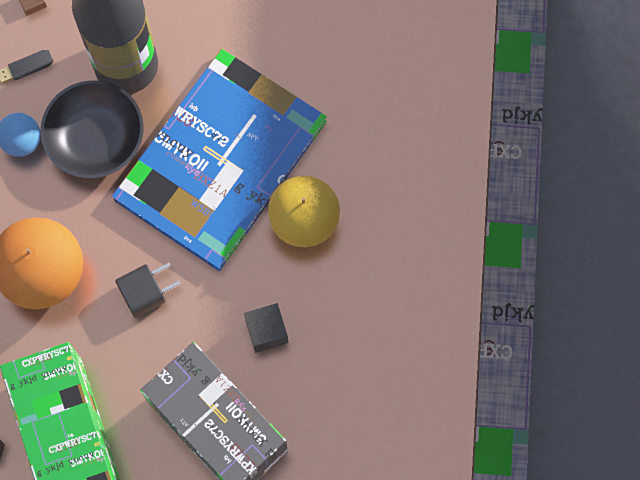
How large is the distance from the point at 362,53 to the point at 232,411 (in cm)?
37.1

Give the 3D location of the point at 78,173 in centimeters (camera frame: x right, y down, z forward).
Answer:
(-21.6, -6.0, 147.5)

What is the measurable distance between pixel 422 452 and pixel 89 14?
1.545 feet

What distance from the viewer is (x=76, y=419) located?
136.5cm

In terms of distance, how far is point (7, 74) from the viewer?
1520 mm

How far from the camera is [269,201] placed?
1.46 metres

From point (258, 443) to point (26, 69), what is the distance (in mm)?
422

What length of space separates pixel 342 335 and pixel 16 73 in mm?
387

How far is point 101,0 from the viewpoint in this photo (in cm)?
134.7

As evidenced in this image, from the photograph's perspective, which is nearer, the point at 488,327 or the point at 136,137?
the point at 136,137

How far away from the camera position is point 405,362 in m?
1.46

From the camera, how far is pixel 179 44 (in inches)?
60.38

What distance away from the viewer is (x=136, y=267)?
1479 millimetres

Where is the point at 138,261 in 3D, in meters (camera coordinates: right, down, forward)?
(-0.163, 0.019, 1.480)

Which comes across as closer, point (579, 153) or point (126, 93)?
point (126, 93)

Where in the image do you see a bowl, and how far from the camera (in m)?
(92, 129), 1.508 m

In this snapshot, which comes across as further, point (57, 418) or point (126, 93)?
point (126, 93)

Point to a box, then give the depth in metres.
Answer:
(214, 417), 1.371 metres

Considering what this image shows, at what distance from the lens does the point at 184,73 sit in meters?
1.53
